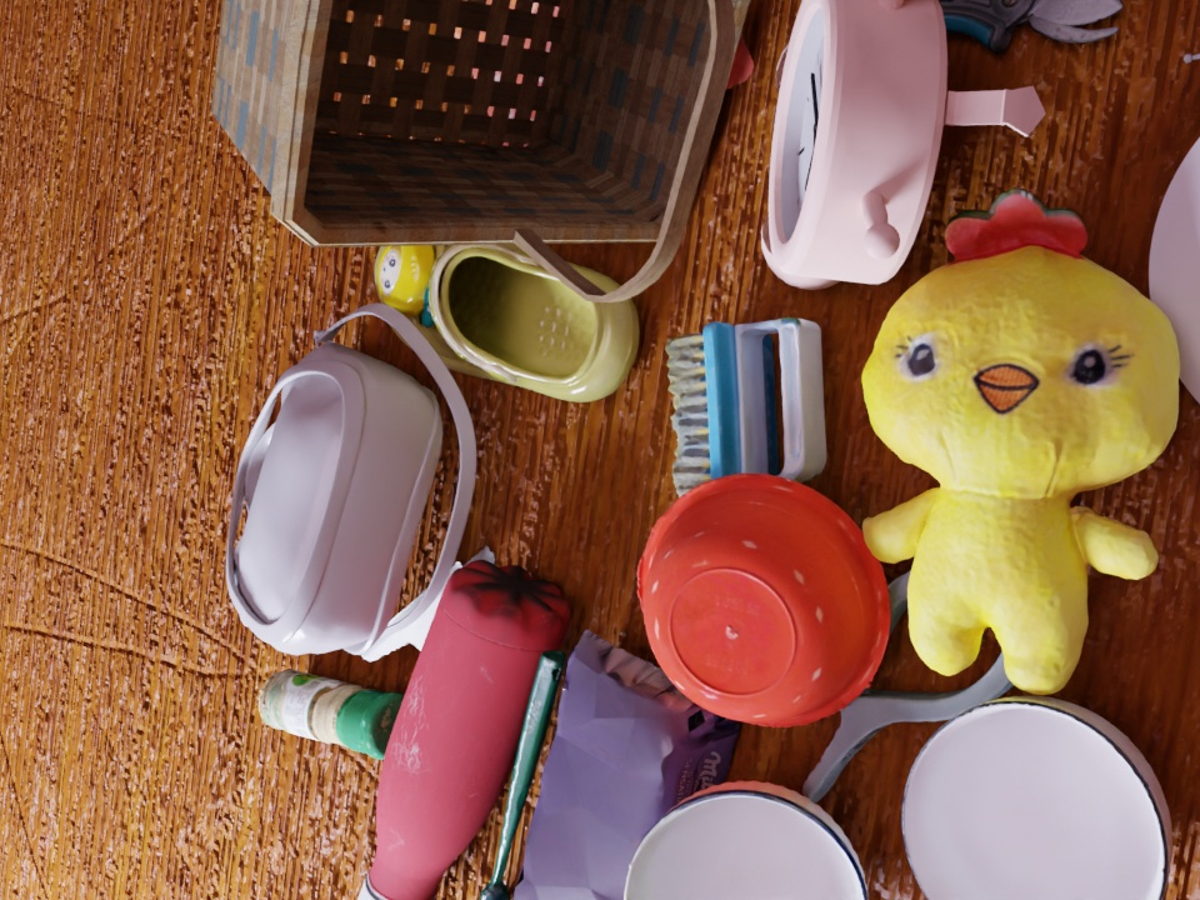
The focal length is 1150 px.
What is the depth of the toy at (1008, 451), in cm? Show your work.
Edge pixels: (1024, 190), (954, 675)
True span ≈ 21.3 cm
Apparent span = √((1024 - 954)² + (675 - 190)²) = 490 px
Distance = focal length × true span / apparent span = 1150 × 21.3 / 490 = 50.0 cm
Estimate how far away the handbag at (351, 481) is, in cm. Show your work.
Edge pixels: (388, 306), (300, 654)
True span ≈ 22.6 cm
Apparent span = √((388 - 300)² + (654 - 306)²) = 359 px
Distance = focal length × true span / apparent span = 1150 × 22.6 / 359 = 72.4 cm
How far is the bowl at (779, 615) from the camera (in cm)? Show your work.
Edge pixels: (637, 593), (889, 595)
True span ≈ 11.9 cm
Apparent span = √((889 - 637)² + (595 - 593)²) = 252 px
Distance = focal length × true span / apparent span = 1150 × 11.9 / 252 = 54.3 cm
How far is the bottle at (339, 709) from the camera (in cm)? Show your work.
Edge pixels: (260, 688), (392, 728)
True span ≈ 8.8 cm
Apparent span = √((392 - 260)² + (728 - 688)²) = 138 px
Distance = focal length × true span / apparent span = 1150 × 8.8 / 138 = 73.3 cm
